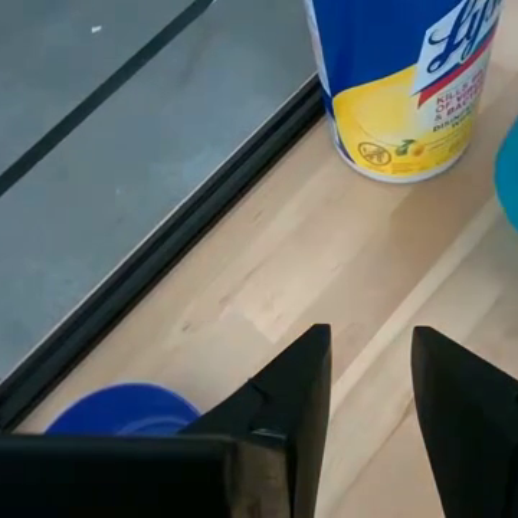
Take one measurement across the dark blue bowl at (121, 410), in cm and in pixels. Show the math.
Real size ~ 7.0 cm
Opposite edges: (65, 408), (197, 408)
Size in the image = 197 - 65 = 132 px
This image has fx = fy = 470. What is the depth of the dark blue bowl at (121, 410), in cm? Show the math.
Distance = focal length * real size / size in the image = 470 * 7.0 / 132 = 24.9 cm
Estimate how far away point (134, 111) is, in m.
1.519
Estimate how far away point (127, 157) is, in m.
1.452
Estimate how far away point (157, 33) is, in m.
1.641
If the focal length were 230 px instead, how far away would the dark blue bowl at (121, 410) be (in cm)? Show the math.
Distance = focal length * real size / size in the image = 230 * 7.0 / 132 = 12.2 cm
